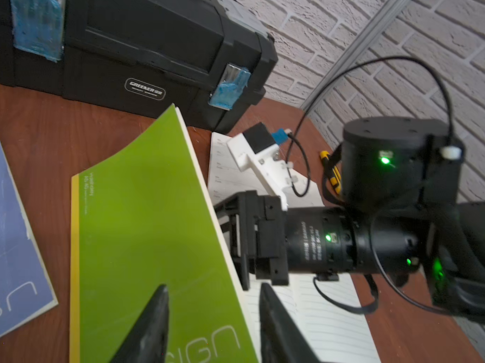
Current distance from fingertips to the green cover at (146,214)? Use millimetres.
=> Approximately 108 mm.
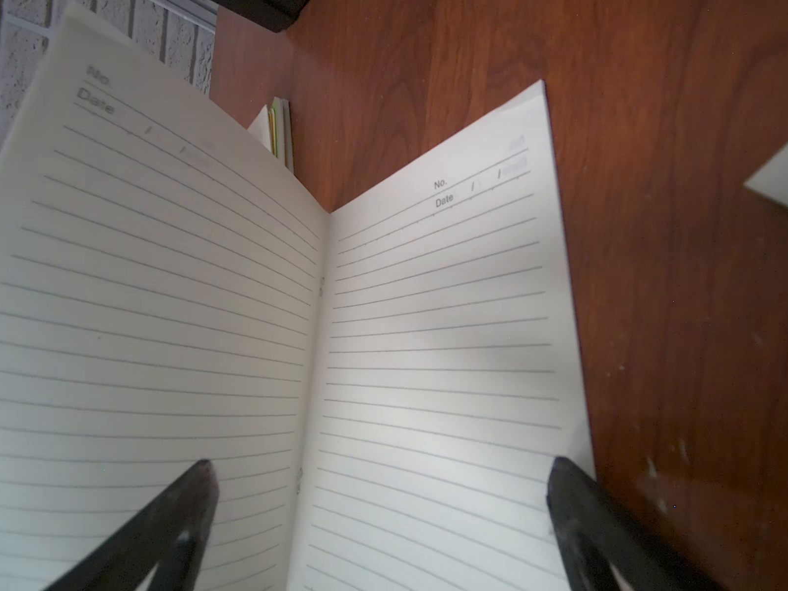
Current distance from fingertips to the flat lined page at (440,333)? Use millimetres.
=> Approximately 60 mm.
